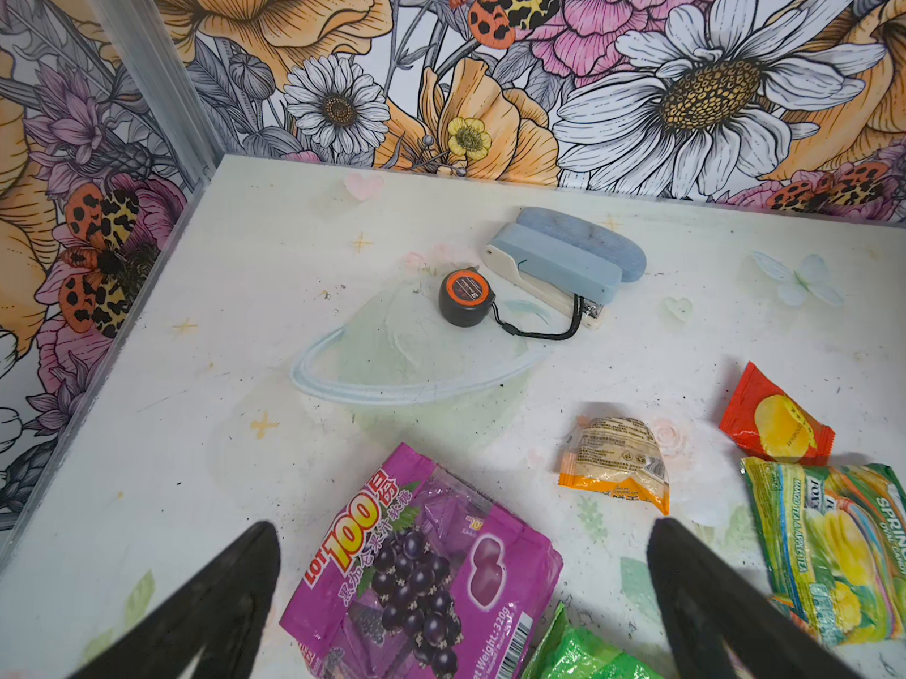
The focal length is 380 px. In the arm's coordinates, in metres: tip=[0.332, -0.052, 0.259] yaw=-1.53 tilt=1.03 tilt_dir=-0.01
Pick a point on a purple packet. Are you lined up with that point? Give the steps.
Purple packet: pixel (424, 581)
Where the gripper would land if lowered straight down: (439, 571)
Gap right in the image ≈ -0.009 m
Gap up in the image ≈ -0.006 m
Image right, in the arm's axes = (cos(yaw), sin(yaw)) = (cos(-1.53), sin(-1.53)) = (0.041, -0.999)
Image up, in the arm's axes = (-sin(yaw), cos(yaw)) = (0.999, 0.041)
Move = gap right · image right + gap up · image up = -0.009 · (0.041, -0.999) + (-0.006) · (0.999, 0.041) = (-0.006, 0.009) m
Target = tip + move = (0.332, -0.052) + (-0.006, 0.009) = (0.326, -0.043) m
Distance to move = √((-0.006)² + 0.009²) = 0.011 m
Lined up (within 0.02 m)? 0.011 < 0.02, so yes
